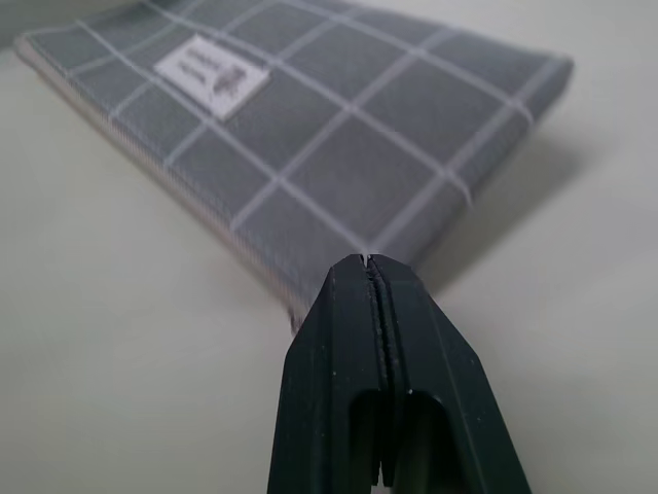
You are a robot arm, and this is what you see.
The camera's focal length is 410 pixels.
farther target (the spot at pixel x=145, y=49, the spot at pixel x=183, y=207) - The spot at pixel x=145, y=49.
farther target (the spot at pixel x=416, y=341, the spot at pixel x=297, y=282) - The spot at pixel x=297, y=282.
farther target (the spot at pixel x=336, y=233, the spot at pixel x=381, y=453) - The spot at pixel x=336, y=233.
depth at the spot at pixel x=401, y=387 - 2.3 inches.
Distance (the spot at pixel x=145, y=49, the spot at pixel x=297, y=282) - 5.5 inches.
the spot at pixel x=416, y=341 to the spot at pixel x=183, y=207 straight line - 4.4 inches.
